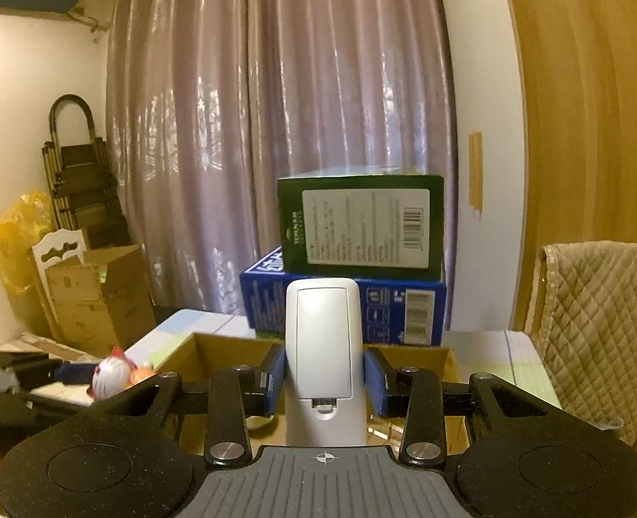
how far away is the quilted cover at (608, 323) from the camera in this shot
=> approx. 45cm
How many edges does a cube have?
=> Twelve edges
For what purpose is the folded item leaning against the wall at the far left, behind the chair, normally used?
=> Climbing to reach high places
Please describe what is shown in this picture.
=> A black gripper holds a white plastic device upright in front of an open cardboard box and two stacked boxes, one green and one blue, in a room with shiny curtains, a folded step ladder and a chair with a quilted cover.
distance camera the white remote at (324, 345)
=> approx. 14cm
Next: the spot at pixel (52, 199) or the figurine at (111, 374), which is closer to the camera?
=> the figurine at (111, 374)
